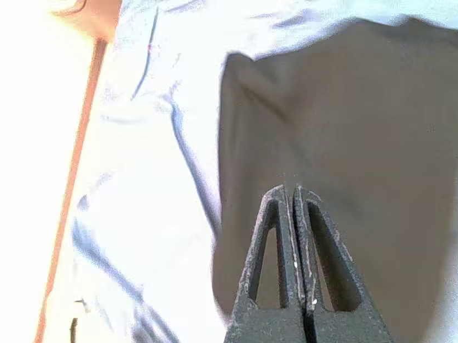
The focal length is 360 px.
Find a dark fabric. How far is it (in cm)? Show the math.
Pixel: (345, 111)
Opposite edges: (218, 149), (453, 195)
Size in the image = sqrt((453 - 218)^2 + (195 - 149)^2) = 239 px
Real size ≈ 26.8 cm
Distance from the camera = focal length * real size / size in the image = 360 * 26.8 / 239 = 40.4 cm
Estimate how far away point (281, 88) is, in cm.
41.0
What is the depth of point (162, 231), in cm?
49.8
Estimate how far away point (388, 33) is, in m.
0.38
